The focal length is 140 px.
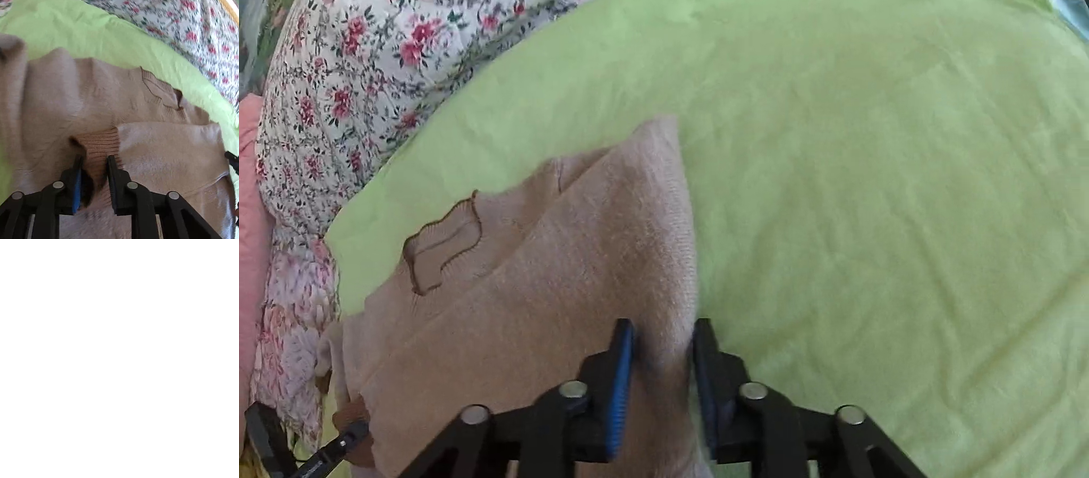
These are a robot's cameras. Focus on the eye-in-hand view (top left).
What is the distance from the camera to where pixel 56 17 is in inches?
8.53

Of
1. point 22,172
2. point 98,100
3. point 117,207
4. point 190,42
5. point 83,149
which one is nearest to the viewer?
point 117,207

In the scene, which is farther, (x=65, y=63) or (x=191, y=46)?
(x=191, y=46)

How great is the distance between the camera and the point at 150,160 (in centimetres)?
16.4

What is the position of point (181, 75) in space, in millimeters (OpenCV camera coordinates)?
(192, -133, 375)

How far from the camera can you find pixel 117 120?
0.18m

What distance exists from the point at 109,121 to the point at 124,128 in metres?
0.02

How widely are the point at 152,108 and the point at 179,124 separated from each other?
60 millimetres

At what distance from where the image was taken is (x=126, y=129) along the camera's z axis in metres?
0.16

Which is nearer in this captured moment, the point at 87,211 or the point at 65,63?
the point at 87,211

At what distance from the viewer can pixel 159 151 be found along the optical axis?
18.0cm

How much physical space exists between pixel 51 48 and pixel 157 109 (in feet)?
0.73

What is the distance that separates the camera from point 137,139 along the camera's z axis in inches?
6.65

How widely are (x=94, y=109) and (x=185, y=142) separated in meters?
0.17

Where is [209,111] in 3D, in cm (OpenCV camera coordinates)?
(32.4, -2.7, 41.6)

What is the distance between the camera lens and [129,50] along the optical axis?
11.68 inches

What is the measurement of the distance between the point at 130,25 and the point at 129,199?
0.37 meters

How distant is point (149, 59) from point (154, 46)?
52 millimetres

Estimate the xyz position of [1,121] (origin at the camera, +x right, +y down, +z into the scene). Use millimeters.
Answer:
(-108, 2, 93)

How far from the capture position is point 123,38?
0.29 m

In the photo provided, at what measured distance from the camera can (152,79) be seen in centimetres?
29.5

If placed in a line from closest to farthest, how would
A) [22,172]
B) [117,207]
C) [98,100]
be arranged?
[117,207], [22,172], [98,100]

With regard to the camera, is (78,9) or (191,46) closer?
(78,9)
